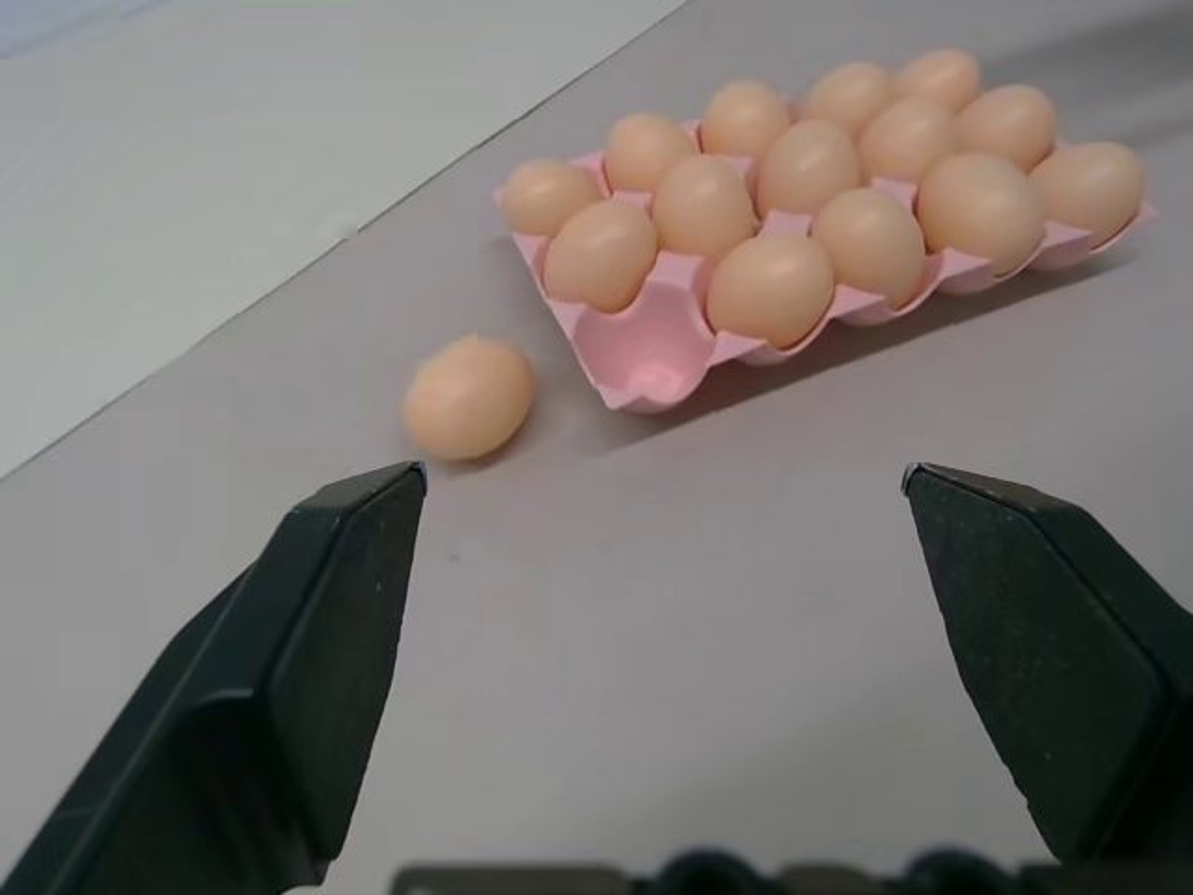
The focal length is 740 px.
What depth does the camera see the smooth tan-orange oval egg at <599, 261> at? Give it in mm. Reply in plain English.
The estimated depth of the smooth tan-orange oval egg at <599, 261> from the camera is 260 mm.
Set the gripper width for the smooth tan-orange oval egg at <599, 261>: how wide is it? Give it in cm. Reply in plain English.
The span of the smooth tan-orange oval egg at <599, 261> from edge to edge is 3.6 cm.
